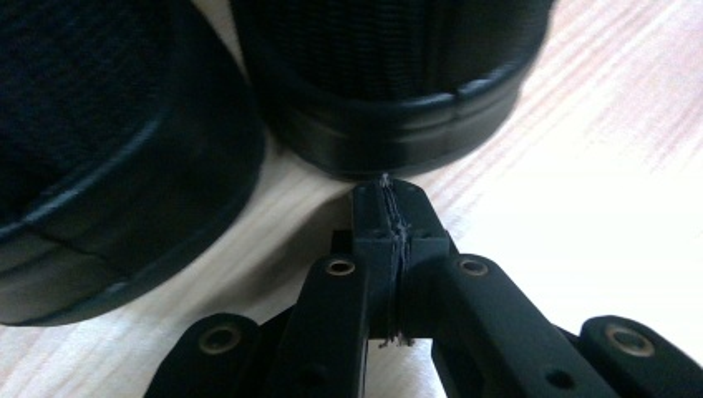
the surface at <375, 244> depth (from camera): 7.7 centimeters.
the surface at <466, 329> depth (from camera): 6.1 centimeters.
the surface at <423, 319> depth (from camera): 8.1 centimeters.
the surface at <606, 87> depth (from camera): 12.7 centimeters.
the surface at <538, 179> depth (from camera): 11.8 centimeters.
the surface at <257, 85> depth (from camera): 10.1 centimeters.
the surface at <158, 105> distance to camera: 6.4 centimeters.
the surface at <606, 87> / the surface at <466, 329> distance: 11.5 centimeters.
